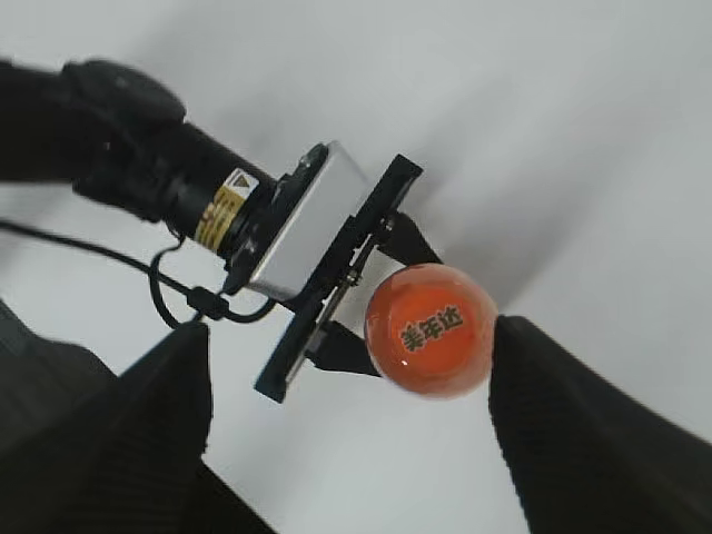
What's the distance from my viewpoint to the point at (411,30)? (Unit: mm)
It's about 449 mm away.
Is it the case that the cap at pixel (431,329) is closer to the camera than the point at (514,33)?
yes
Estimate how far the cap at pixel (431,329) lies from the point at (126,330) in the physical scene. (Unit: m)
My estimate is 0.348 m.
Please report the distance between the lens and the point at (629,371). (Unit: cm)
I'd say 38.1 cm.
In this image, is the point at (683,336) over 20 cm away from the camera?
yes
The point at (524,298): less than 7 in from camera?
no
